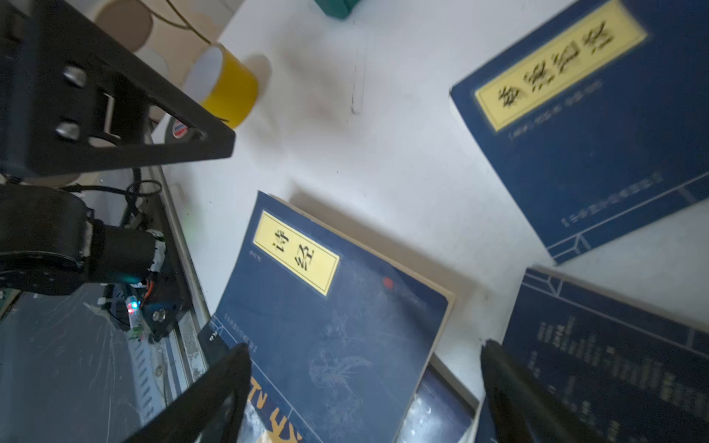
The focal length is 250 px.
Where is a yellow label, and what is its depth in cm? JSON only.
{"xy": [606, 33], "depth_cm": 16.3}
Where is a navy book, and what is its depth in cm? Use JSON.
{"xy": [584, 109], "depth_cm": 15.8}
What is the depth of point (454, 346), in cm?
16.7
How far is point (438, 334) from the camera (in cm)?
15.0
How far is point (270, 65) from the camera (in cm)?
34.4
